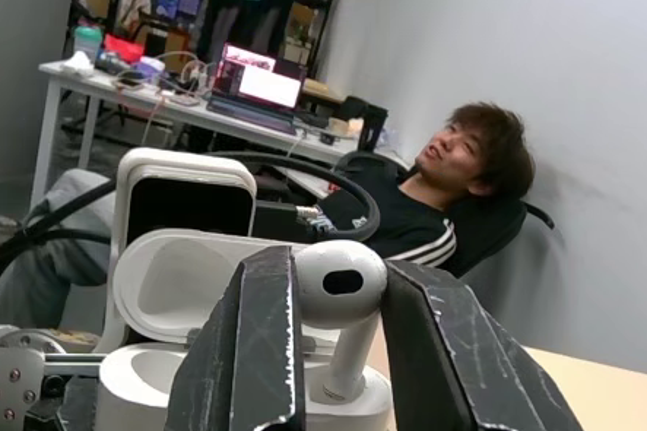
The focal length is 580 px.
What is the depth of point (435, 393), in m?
0.068
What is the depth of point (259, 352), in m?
0.066
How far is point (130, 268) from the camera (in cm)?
16.3
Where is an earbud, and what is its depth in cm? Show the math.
Location: (342, 276)
Endpoints: (338, 242), (347, 326)
Span in the image = √((347 - 338)² + (326 - 242)²) = 84 px
Real span ≈ 1.4 cm
Distance from the camera = focal length × real span / span in the image = 580 × 1.4 / 84 = 9.7 cm
